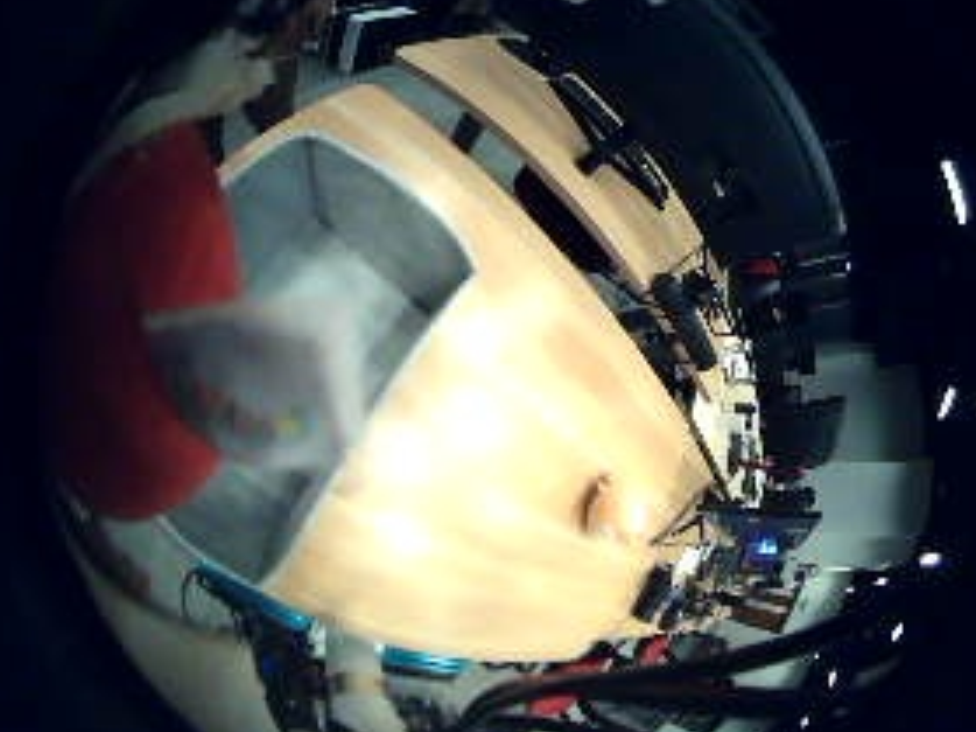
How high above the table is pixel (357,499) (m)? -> 0.000 metres
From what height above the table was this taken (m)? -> 0.358 metres
